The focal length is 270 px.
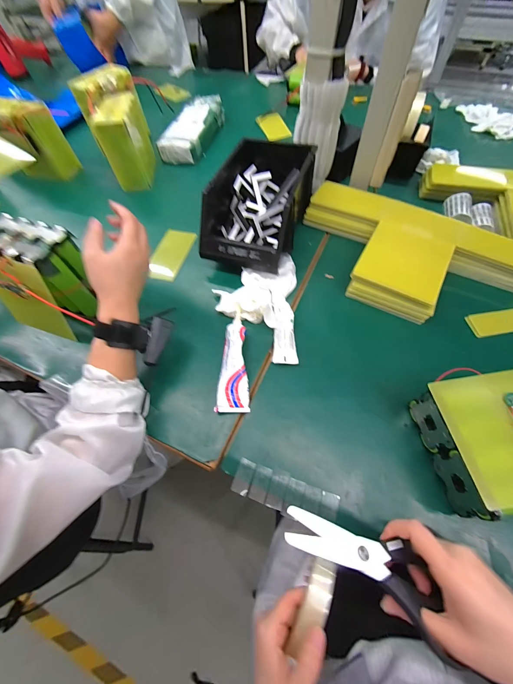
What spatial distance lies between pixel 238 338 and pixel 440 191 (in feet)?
1.783

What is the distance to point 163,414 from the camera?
0.387 m

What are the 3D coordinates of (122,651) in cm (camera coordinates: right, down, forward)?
(-39.6, 91.1, 78.2)

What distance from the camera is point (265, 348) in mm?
447

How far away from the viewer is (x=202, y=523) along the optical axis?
974mm

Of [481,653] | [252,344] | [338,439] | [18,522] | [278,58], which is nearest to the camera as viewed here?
[481,653]

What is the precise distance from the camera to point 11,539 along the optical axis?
24.6cm

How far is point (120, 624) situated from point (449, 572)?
1.051 meters

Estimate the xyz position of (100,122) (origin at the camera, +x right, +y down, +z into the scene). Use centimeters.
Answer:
(-31.9, -44.9, 54.4)

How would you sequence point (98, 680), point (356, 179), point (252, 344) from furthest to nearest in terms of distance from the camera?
point (98, 680)
point (356, 179)
point (252, 344)

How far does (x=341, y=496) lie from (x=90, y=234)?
18.15 inches

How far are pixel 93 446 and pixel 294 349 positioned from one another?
0.970ft

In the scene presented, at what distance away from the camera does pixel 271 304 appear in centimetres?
45.4

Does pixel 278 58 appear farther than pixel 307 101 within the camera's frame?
Yes

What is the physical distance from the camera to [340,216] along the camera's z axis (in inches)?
20.85

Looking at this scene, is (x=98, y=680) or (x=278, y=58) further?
(x=278, y=58)

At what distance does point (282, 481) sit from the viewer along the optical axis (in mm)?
340

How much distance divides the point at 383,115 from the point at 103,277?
1.706 feet

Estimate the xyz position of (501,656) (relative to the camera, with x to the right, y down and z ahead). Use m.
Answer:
(0.178, 0.228, 0.193)

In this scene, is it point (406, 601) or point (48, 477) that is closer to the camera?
point (406, 601)

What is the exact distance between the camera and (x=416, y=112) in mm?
553

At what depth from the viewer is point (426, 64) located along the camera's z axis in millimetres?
871

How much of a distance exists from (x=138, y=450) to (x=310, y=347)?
29.2cm
